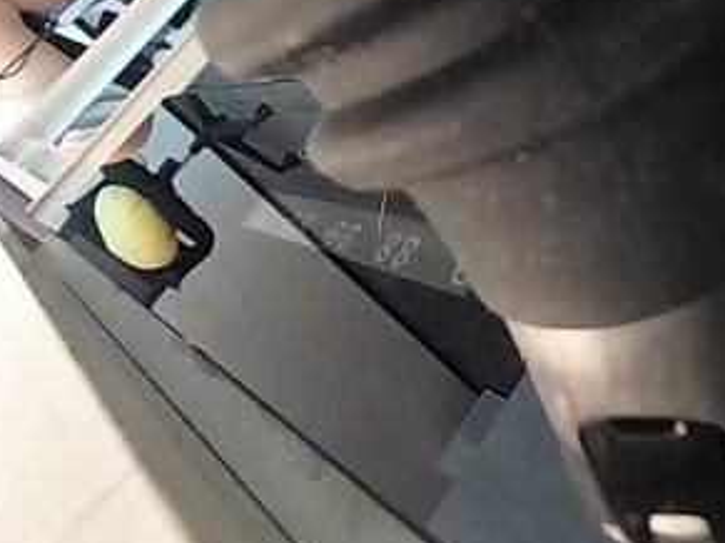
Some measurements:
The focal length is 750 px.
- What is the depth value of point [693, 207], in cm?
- ~6.3 centimeters.
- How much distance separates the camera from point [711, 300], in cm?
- ~6.9 centimeters.
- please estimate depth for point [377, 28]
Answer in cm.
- ~6.0 centimeters.
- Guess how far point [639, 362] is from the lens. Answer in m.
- ~0.072 meters.
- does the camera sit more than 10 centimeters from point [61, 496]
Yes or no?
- No.
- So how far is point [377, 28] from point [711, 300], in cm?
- ~3.9 centimeters.
